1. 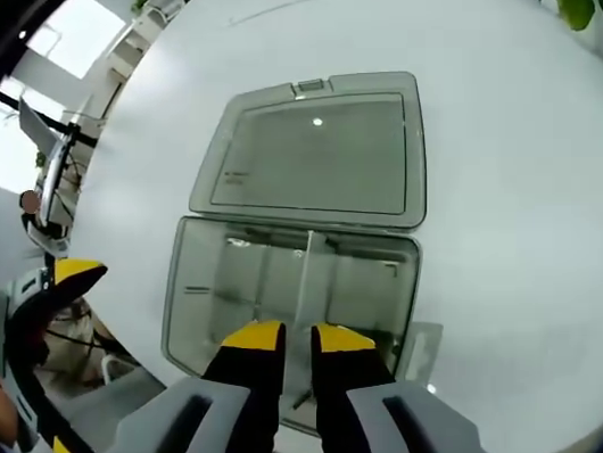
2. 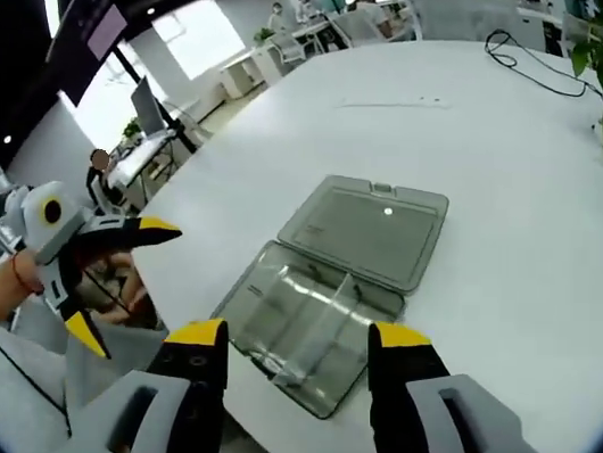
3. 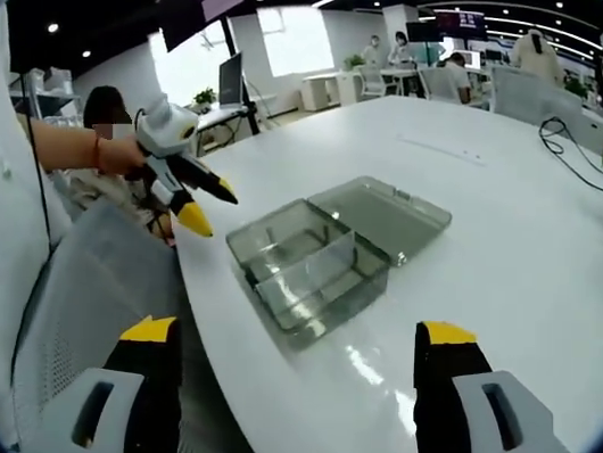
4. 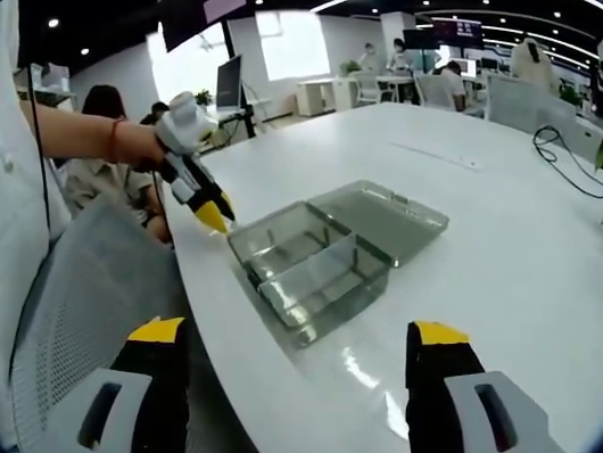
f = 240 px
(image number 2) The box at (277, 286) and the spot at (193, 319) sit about 14.1 cm from each other.
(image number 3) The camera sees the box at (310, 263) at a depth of 22.6 cm.
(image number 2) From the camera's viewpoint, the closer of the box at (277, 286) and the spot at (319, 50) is the box at (277, 286).
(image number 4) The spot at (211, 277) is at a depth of 30.1 cm.
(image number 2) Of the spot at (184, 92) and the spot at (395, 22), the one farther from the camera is the spot at (184, 92).
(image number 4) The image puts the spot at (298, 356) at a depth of 19.8 cm.
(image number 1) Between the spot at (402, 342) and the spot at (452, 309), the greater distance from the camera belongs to the spot at (452, 309).
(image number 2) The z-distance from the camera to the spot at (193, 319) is 30.2 cm.
